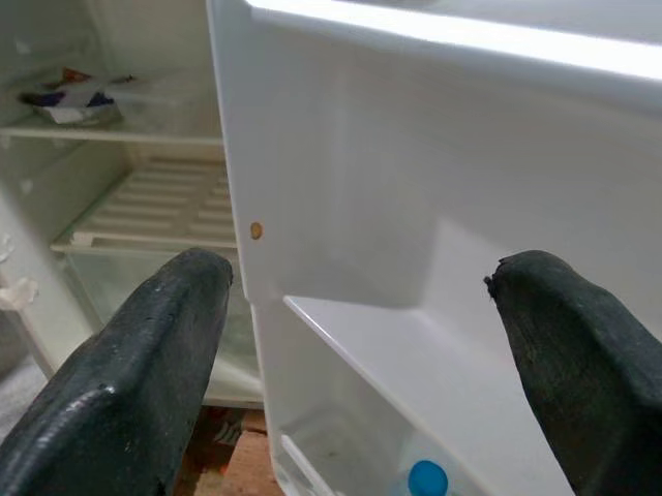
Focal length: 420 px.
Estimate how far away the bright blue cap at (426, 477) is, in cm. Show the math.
Real size ≈ 3.2 cm
Endpoints: (409, 477), (447, 477)
Size in the image = 447 - 409 = 38 px
Depth = focal length × real size / size in the image = 420 × 3.2 / 38 = 35.4 cm
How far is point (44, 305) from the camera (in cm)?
62.7
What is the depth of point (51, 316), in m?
0.641
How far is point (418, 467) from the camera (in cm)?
35.3
